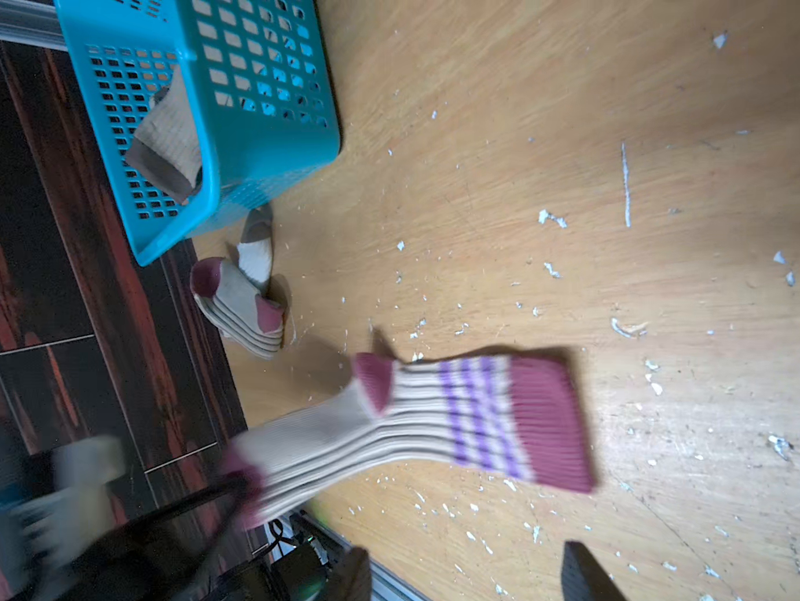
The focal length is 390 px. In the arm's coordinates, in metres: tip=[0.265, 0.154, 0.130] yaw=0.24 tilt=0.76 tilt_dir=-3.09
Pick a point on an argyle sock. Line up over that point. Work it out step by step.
Argyle sock: at (490, 414)
Going straight down, the gripper lands at: (643, 393)
Error right in the image ≈ -0.086 m
Error up in the image ≈ -0.042 m
Image right, in the arm's axes = (cos(yaw), sin(yaw)) = (cos(0.24), sin(0.24)) = (0.971, 0.238)
Image up, in the arm's axes = (-sin(yaw), cos(yaw)) = (-0.238, 0.971)
Move = error right × image right + error up × image up = -0.086 × (0.971, 0.238) + (-0.042) × (-0.238, 0.971) = (-0.074, -0.061) m
Goal = tip + move = (0.265, 0.154) + (-0.074, -0.061) = (0.191, 0.093) m
Distance to move = √((-0.074)² + (-0.061)²) = 0.096 m
Already lined up (within 0.02 m)? 0.096 ≥ 0.02, so no
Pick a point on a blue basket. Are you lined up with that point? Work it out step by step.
Blue basket: at (246, 47)
Going straight down, the gripper lands at: (643, 393)
Error right in the image ≈ -0.217 m
Error up in the image ≈ 0.155 m
Image right, in the arm's axes = (cos(yaw), sin(yaw)) = (cos(0.24), sin(0.24)) = (0.971, 0.238)
Image up, in the arm's axes = (-sin(yaw), cos(yaw)) = (-0.238, 0.971)
Move = error right × image right + error up × image up = -0.217 × (0.971, 0.238) + 0.155 × (-0.238, 0.971) = (-0.248, 0.099) m
Goal = tip + move = (0.265, 0.154) + (-0.248, 0.099) = (0.017, 0.253) m
Distance to move = √((-0.248)² + 0.099²) = 0.267 m
Lined up (within 0.02 m)? 0.267 ≥ 0.02, so no
